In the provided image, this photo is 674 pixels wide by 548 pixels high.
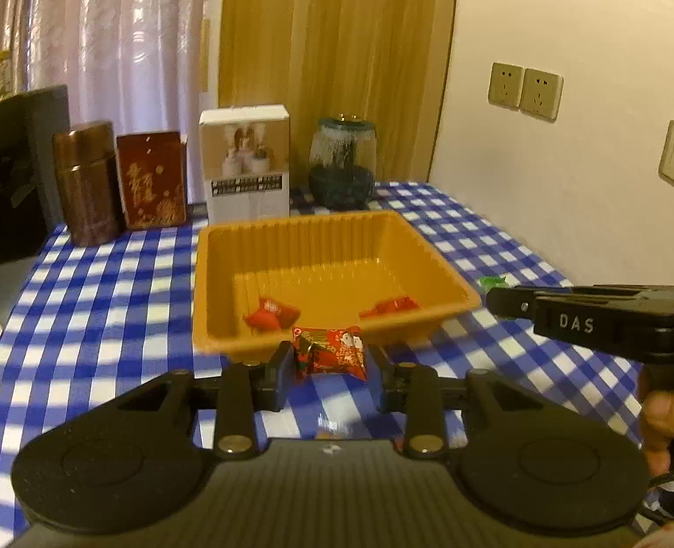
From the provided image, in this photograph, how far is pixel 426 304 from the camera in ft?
1.25

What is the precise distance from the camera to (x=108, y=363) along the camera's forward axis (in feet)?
0.88

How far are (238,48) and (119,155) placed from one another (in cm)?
27.6

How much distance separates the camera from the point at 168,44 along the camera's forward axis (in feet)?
3.07

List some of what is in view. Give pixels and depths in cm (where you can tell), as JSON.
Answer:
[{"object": "red tin", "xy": [152, 179], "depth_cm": 44.2}, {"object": "brown canister", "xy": [88, 181], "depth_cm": 37.8}, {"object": "glass jar", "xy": [342, 161]}, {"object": "white box", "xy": [246, 161], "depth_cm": 45.6}, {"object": "red snack packet", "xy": [330, 352], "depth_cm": 15.1}, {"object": "checked tabletop", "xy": [98, 309], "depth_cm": 32.6}]

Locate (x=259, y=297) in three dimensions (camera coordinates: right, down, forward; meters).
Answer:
(-0.094, 0.028, 0.389)

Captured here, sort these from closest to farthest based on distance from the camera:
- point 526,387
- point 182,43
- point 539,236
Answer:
point 526,387 → point 539,236 → point 182,43

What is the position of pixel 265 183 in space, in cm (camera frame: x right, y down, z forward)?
(-11.0, -14.0, 48.7)

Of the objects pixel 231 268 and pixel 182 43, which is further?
pixel 182 43

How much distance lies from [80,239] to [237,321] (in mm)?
332

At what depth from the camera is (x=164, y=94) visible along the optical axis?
1.05 m

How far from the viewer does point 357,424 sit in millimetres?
262

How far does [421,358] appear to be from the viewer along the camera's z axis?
328mm

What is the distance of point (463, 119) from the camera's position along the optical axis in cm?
64.5

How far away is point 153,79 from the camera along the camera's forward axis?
1.00 m

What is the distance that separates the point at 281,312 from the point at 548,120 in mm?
553

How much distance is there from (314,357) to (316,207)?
48.7 cm

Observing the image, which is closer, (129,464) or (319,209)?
(129,464)
